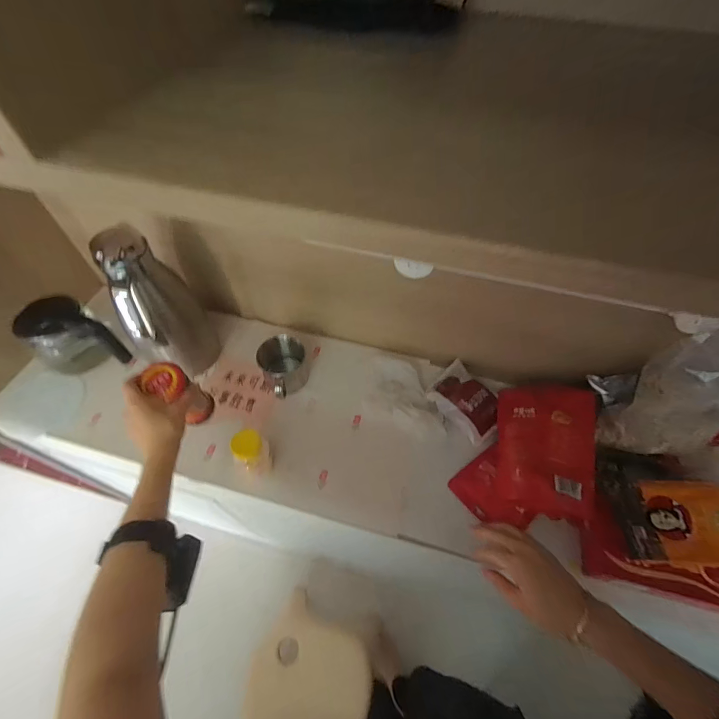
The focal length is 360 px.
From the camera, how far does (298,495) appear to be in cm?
60.4

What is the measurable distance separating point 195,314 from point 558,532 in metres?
0.746

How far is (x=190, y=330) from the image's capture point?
0.680 meters

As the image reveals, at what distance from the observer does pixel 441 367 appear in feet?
2.570

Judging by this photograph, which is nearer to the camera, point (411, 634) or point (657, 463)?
point (657, 463)

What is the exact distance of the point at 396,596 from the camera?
1179 mm

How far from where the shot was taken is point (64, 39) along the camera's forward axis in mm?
241

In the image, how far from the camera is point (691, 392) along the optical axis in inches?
21.05

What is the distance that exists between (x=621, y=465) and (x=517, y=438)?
205 mm

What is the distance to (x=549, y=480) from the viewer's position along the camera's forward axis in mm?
571

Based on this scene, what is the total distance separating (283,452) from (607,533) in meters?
0.525

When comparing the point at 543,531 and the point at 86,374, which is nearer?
the point at 543,531

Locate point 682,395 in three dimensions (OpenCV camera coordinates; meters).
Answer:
(0.487, 0.054, 0.540)

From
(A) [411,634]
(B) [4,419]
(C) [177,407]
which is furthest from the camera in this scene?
(A) [411,634]

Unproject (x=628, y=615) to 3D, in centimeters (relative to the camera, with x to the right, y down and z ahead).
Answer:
(41.6, 39.6, 55.3)

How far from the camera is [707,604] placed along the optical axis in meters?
0.500

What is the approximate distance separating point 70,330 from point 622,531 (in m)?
0.971

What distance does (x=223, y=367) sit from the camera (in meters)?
0.752

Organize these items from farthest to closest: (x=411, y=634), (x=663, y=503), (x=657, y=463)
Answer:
(x=411, y=634) > (x=657, y=463) > (x=663, y=503)

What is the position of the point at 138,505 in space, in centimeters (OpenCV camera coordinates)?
(-23.5, 15.6, 38.1)

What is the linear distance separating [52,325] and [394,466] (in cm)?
66.8

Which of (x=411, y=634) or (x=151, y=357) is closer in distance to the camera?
(x=151, y=357)

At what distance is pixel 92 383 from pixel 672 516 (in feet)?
3.393
